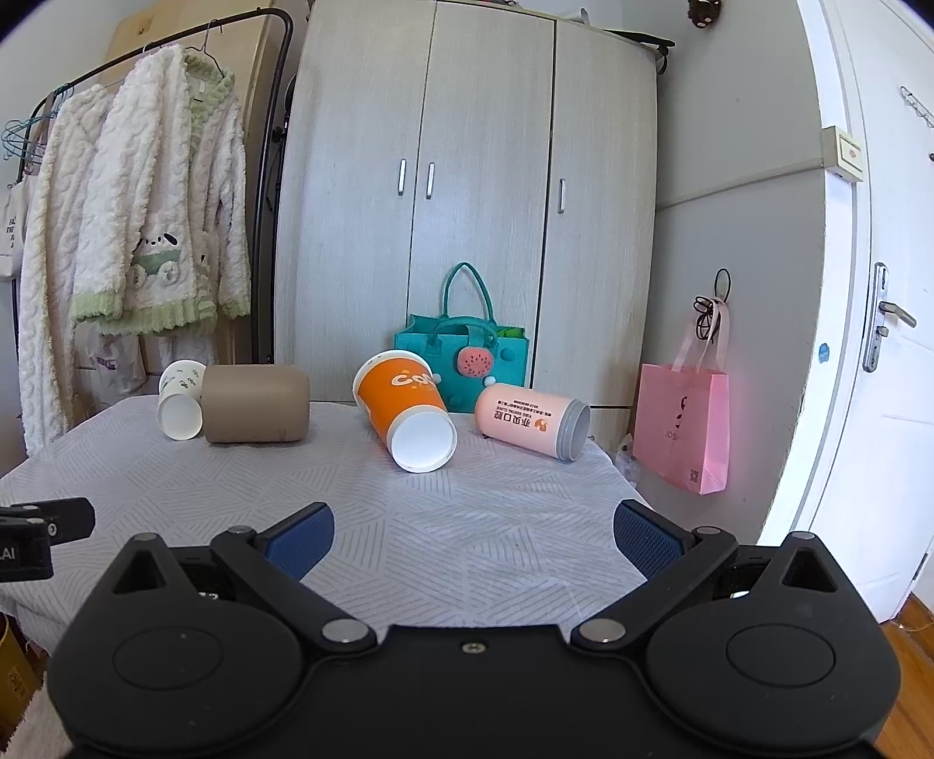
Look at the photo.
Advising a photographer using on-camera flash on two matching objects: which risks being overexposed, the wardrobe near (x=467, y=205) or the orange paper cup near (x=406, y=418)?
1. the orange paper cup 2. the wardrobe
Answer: 1. the orange paper cup
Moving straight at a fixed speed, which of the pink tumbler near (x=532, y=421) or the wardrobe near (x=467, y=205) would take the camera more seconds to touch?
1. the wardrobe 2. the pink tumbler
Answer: 1. the wardrobe
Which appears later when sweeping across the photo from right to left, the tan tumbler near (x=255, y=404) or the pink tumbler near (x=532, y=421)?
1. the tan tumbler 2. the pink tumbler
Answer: 1. the tan tumbler
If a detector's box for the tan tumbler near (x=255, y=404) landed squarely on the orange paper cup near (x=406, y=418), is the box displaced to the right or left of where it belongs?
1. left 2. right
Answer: 2. right
